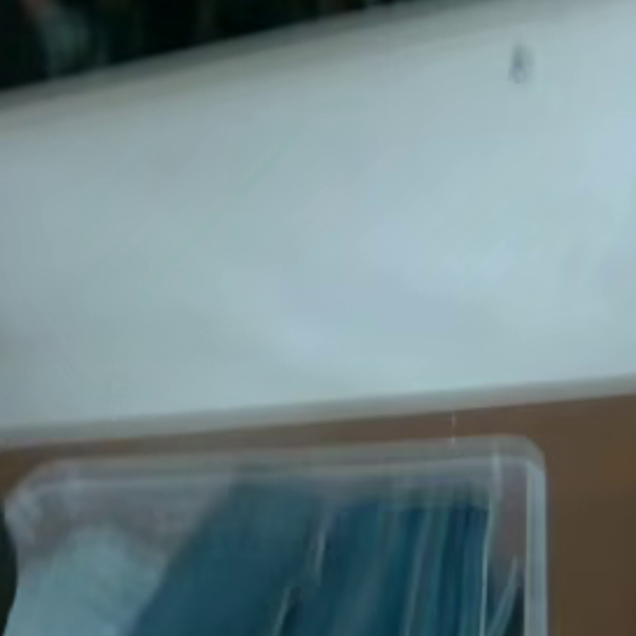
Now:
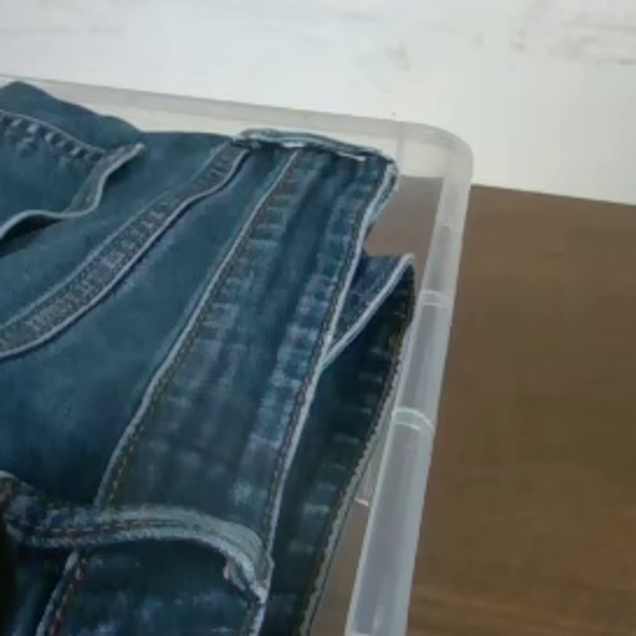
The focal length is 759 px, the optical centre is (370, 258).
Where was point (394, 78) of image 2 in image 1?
[479, 329]
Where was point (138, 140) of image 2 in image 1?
[329, 515]
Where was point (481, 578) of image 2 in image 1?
out of view
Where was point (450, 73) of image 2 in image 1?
[521, 317]
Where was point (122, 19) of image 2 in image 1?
[267, 334]
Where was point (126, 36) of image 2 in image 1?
[272, 344]
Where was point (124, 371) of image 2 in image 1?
out of view
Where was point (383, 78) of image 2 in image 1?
[470, 331]
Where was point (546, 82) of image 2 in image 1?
[598, 307]
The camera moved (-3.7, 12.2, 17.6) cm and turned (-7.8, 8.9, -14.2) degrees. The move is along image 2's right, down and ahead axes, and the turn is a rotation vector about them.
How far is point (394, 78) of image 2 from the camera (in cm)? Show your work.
In image 1: (479, 329)
Lens distortion: small
Without the rotation = (479, 329) rotated by (7.8, -8.9, 14.2) degrees = (353, 236)
Disparity in y = 236 - 78 = 158 px
Pixels from centre = 236 - 258 = -22 px
Depth = (focal length × move down - pixels from centre × move ahead) / disparity = (759 × 12.2 - (-22) × 17.6) / 158 = (9259.8 - (-387.2)) / 158 = 9647 / 158 = 61.1 cm
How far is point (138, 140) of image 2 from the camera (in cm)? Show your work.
In image 1: (329, 515)
Lens distortion: small
Without the rotation = (329, 515) rotated by (7.8, -8.9, 14.2) degrees = (164, 378)
Disparity in y = 378 - 140 = 238 px
Pixels from centre = 378 - 258 = 120 px
Depth = (focal length × move down - pixels from centre × move ahead) / disparity = (759 × 12.2 - 120 × 17.6) / 238 = (9259.8 - 2112) / 238 = 7147.8 / 238 = 30.0 cm
